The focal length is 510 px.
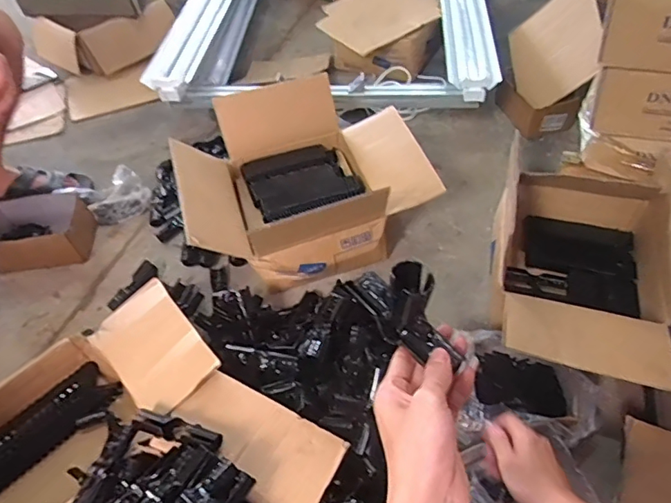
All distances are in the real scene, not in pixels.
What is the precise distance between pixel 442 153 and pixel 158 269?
0.732 meters

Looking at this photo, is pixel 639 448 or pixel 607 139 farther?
pixel 607 139

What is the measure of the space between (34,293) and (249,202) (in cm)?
48.8

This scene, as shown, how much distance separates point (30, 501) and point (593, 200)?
1151 mm

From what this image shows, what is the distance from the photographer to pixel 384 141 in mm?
1133

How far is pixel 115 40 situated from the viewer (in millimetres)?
1596

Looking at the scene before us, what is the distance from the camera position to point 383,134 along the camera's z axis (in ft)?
3.699

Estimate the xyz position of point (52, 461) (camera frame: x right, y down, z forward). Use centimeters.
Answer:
(-46.6, 34.7, 87.3)

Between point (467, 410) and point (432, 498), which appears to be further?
point (467, 410)

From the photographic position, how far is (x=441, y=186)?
3.238 feet

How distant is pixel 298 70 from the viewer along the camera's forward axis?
1.606m

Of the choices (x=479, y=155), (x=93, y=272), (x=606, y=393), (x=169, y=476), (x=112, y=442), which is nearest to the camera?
(x=169, y=476)

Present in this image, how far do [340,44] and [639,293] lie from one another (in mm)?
1011

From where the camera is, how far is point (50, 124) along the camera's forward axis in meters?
1.499

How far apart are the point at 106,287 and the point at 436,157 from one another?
821mm

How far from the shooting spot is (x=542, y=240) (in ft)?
3.504

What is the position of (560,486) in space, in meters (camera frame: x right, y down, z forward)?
(0.260, 0.271, 0.566)

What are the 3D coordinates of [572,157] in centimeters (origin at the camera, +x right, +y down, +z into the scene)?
(50.3, -19.9, 103.8)

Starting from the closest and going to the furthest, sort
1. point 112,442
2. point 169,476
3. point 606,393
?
1. point 169,476
2. point 112,442
3. point 606,393

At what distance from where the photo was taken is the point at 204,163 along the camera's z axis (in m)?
1.074

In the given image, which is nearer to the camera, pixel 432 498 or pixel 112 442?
pixel 432 498

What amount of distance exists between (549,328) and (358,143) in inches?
23.80

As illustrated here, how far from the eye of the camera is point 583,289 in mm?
992
